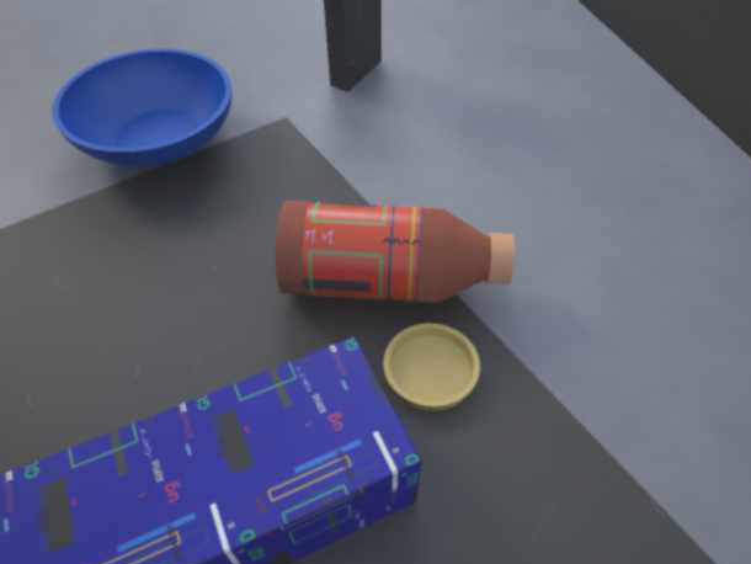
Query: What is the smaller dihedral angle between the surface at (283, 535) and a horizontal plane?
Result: 90 degrees
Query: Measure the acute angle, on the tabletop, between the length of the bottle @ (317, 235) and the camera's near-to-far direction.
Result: 85 degrees
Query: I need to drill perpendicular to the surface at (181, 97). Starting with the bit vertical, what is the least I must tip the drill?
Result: 37 degrees
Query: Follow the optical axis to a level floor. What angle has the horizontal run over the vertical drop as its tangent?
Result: 39 degrees
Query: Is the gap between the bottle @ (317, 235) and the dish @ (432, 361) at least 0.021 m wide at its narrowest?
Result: no
